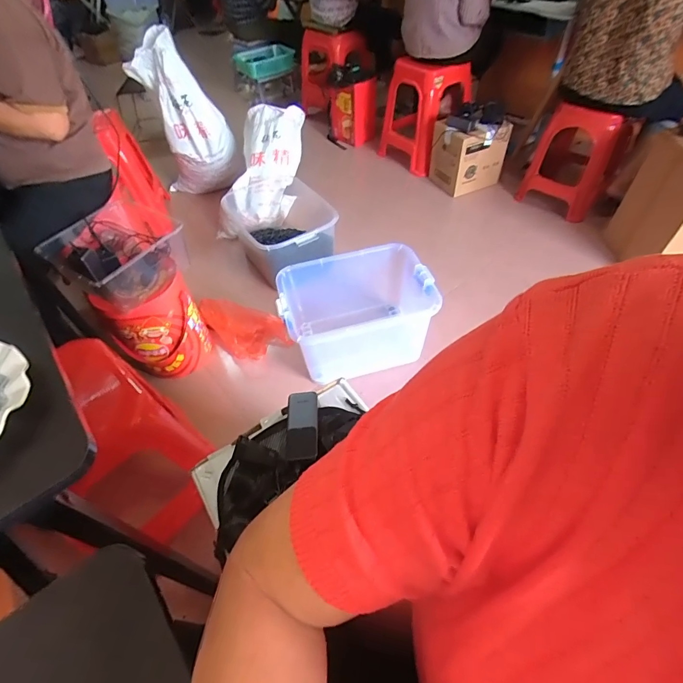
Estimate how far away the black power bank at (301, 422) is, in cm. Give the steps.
Opposite edges: (302, 392), (301, 461)
Actual span ≈ 11.8 cm
Apparent span = √((302 − 301)² + (461 − 392)²) = 69 px
Focal length ≈ 390 px
Distance = focal length × actual span / apparent span = 390 × 11.8 / 69 = 66.7 cm
